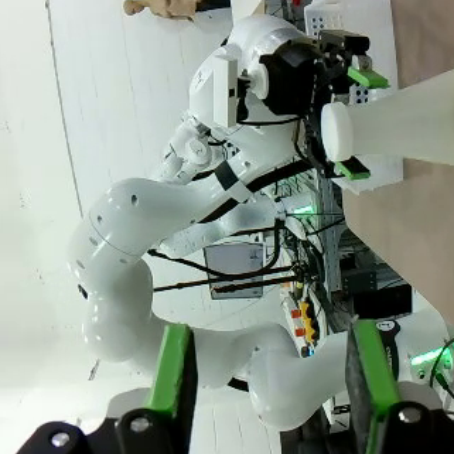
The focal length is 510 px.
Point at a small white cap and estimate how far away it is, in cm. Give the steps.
Position in the image: (335, 115)
Edges: (335, 102), (338, 160)
Span in pixels = √((338 - 335)² + (160 - 102)²) = 58 px
Physical span ≈ 5.3 cm
Depth = focal length · physical span / span in pixels = 510 · 5.3 / 58 = 46.6 cm
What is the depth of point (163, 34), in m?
4.15
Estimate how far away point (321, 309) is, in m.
2.12
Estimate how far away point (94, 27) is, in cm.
405.4
